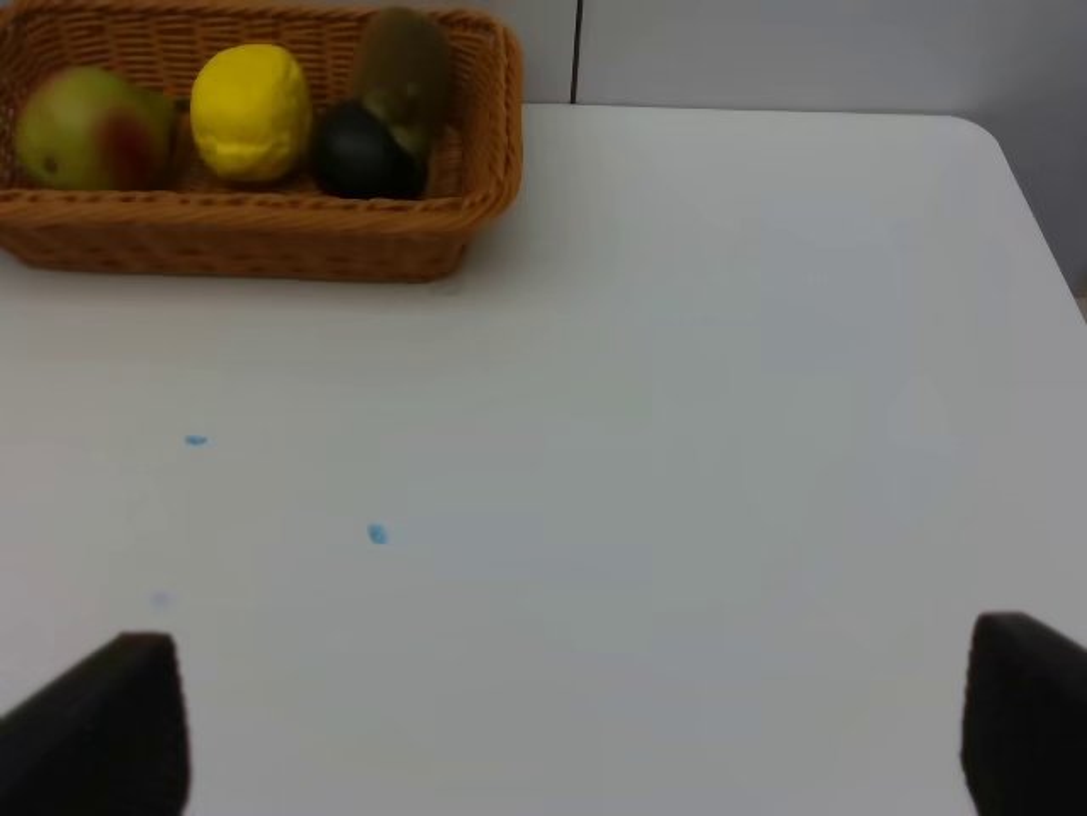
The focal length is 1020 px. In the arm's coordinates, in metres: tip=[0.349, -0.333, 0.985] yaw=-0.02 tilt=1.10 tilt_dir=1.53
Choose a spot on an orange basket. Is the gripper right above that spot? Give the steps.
Orange basket: pixel (255, 228)
Going straight down, the gripper lands: below the picture
Gap right in the picture: about -0.133 m
Gap up in the picture: about 0.332 m
Picture right, in the arm's axes = (cos(yaw), sin(yaw)) = (cos(-0.02), sin(-0.02)) = (1.000, -0.020)
Picture up, in the arm's axes = (-sin(yaw), cos(yaw)) = (0.020, 1.000)
Move = gap right * picture right + gap up * picture up = -0.133 * (1.000, -0.020) + 0.332 * (0.020, 1.000) = (-0.126, 0.335) m
Goal = tip + move = (0.349, -0.333) + (-0.126, 0.335) = (0.223, 0.002) m
Distance to move = sqrt((-0.126)^2 + 0.335^2) = 0.358 m
Lined up (within 0.02 m)? 0.358 >= 0.02, so no
